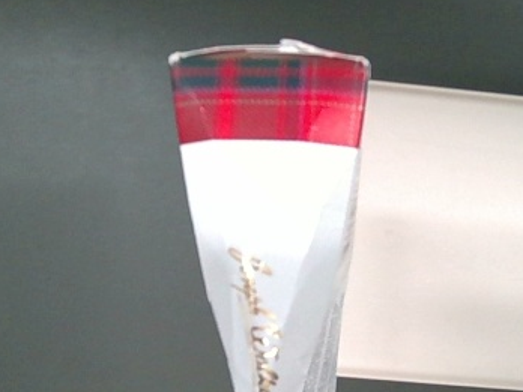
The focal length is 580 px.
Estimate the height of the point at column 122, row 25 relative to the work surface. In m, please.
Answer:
0.000
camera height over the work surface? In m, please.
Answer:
0.526
